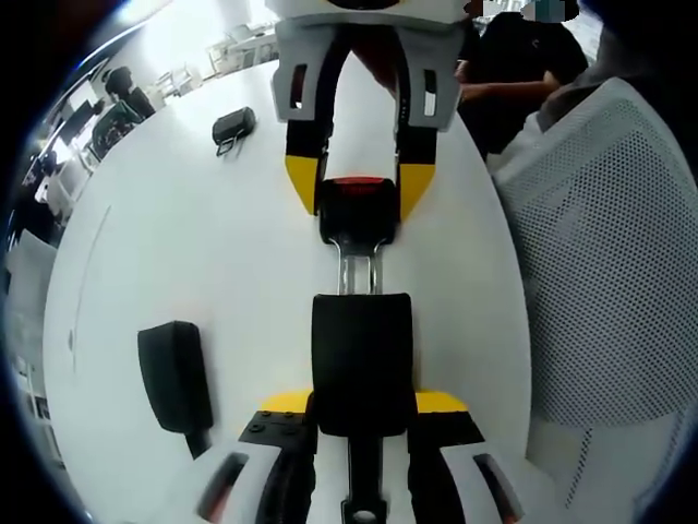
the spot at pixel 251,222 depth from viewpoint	16.0 centimetres
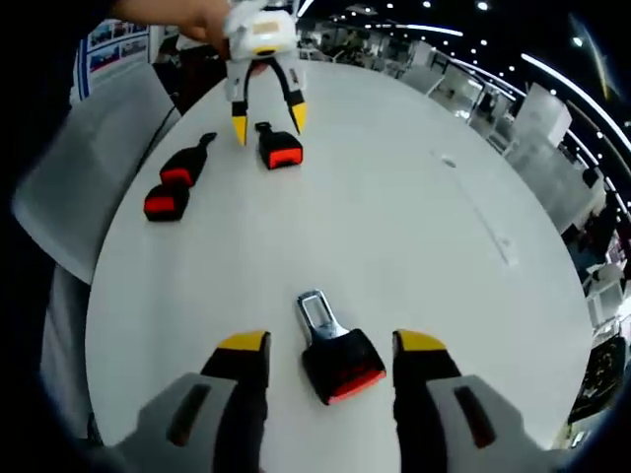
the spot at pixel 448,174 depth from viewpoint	34.4 centimetres
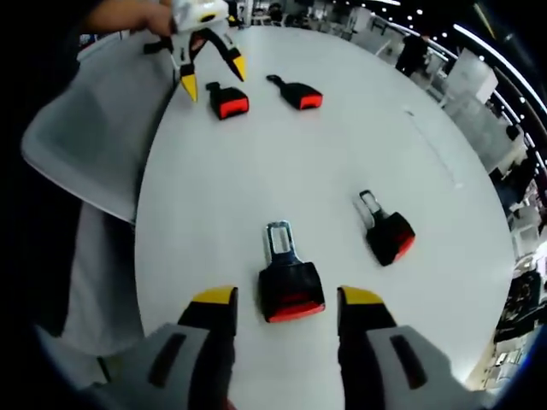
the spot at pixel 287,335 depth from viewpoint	13.2 centimetres
